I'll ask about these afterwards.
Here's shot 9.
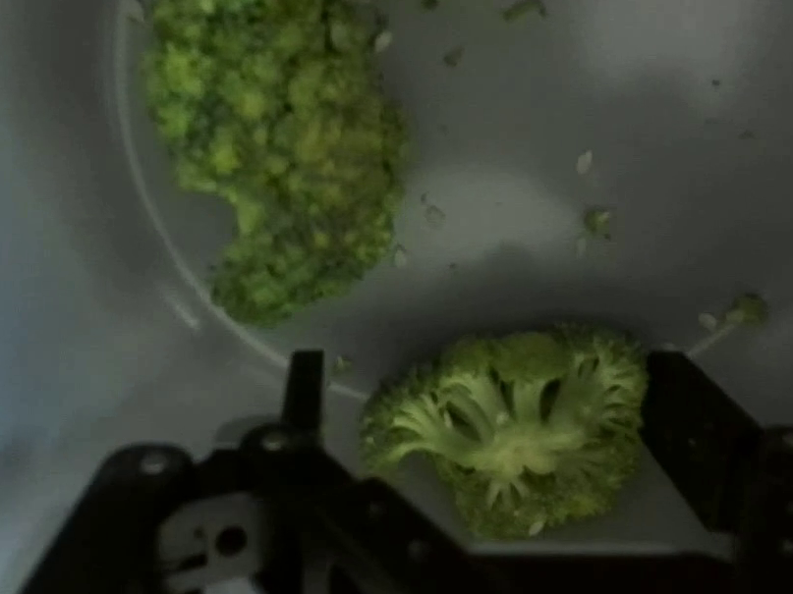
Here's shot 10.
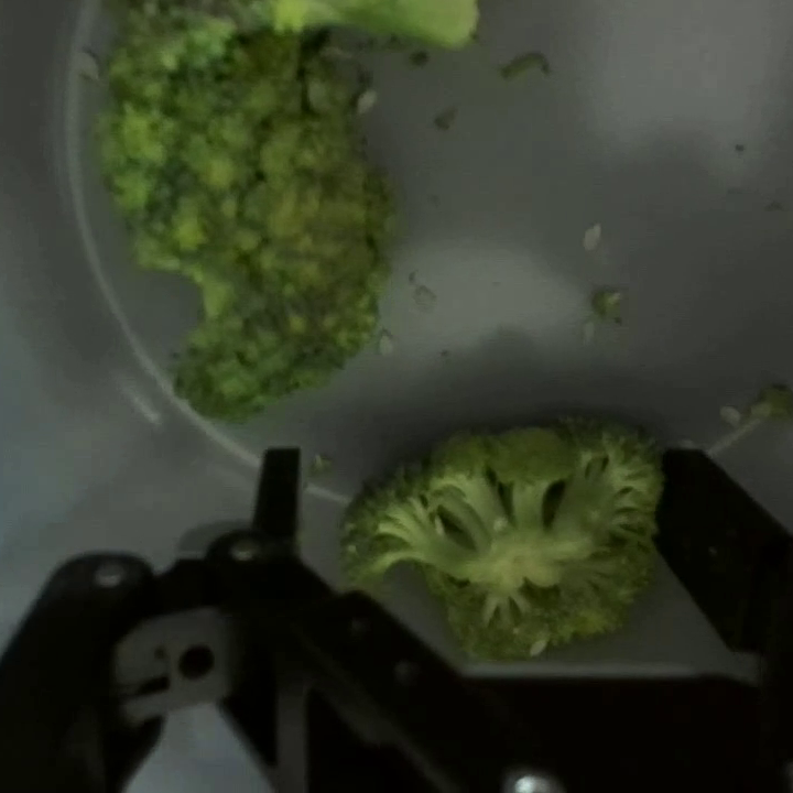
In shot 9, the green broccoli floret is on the right.
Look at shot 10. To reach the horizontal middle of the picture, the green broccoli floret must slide left.
